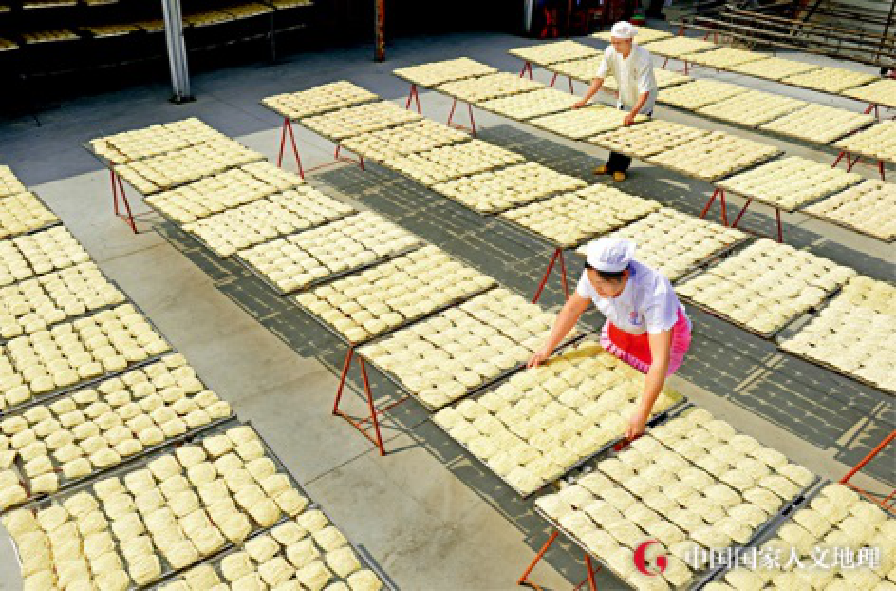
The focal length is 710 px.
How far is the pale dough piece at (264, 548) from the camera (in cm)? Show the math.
Opposite edges: (250, 557), (274, 539)
Real size ≈ 17.8 cm
Apparent size = √((274 − 250)² + (557 − 539)²) = 30 px
Depth = focal length × real size ÷ apparent size = 710 × 17.8 ÷ 30 = 421.3 cm
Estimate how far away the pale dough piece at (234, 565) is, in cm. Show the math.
Opposite edges: (221, 573), (250, 558)
Real size ≈ 18.4 cm
Apparent size = √((250 − 221)² + (573 − 558)²) = 33 px
Depth = focal length × real size ÷ apparent size = 710 × 18.4 ÷ 33 = 395.9 cm
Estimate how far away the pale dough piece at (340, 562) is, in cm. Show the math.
Opposite edges: (334, 550), (350, 574)
Real size ≈ 17.0 cm
Apparent size = √((350 − 334)² + (574 − 550)²) = 29 px
Depth = focal length × real size ÷ apparent size = 710 × 17.0 ÷ 29 = 416.2 cm
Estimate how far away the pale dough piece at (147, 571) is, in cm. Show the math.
Opposite edges: (128, 569), (161, 569)
Real size ≈ 19.3 cm
Apparent size = 161 − 128 = 33 px
Depth = focal length × real size ÷ apparent size = 710 × 19.3 ÷ 33 = 415.2 cm
